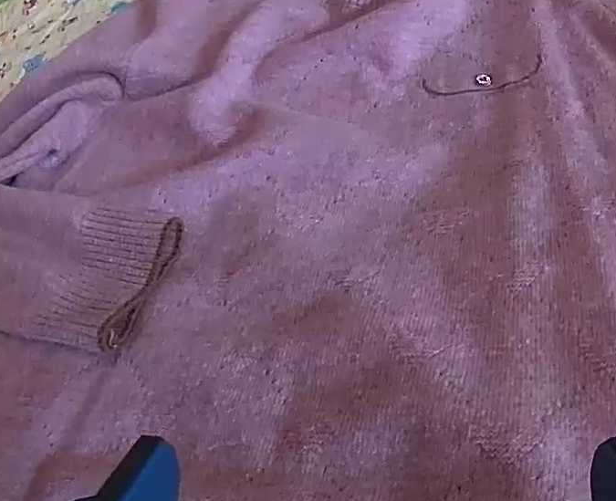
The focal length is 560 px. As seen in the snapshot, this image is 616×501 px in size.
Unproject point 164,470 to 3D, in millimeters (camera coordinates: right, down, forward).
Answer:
(-32, 46, 110)

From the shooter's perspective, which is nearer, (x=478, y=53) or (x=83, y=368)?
(x=83, y=368)

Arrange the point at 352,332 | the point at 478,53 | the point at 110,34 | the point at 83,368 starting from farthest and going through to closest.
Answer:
the point at 110,34, the point at 478,53, the point at 83,368, the point at 352,332

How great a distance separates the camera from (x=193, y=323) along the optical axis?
26.0 cm

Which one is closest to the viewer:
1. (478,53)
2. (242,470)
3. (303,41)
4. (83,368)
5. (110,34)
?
(242,470)

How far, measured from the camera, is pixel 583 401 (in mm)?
167

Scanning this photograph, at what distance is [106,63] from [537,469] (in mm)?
393

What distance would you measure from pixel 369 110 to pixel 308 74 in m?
0.055

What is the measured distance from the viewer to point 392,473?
0.175 m

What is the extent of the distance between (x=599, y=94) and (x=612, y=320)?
0.522ft

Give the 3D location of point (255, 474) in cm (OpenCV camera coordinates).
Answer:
(-2.1, 8.2, 19.5)

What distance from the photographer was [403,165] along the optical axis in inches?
11.60

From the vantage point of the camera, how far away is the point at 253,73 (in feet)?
1.236

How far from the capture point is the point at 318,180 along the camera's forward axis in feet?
0.982

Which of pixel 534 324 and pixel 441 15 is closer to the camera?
pixel 534 324

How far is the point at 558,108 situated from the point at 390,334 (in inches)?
6.60

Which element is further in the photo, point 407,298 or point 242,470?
point 407,298

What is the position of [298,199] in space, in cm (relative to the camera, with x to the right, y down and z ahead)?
(-0.5, -2.7, 29.5)

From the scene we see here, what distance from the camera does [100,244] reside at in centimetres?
29.7

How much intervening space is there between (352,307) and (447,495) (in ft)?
0.308

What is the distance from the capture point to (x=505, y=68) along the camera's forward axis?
321mm

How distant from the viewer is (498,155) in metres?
0.276

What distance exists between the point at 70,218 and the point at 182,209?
68 mm
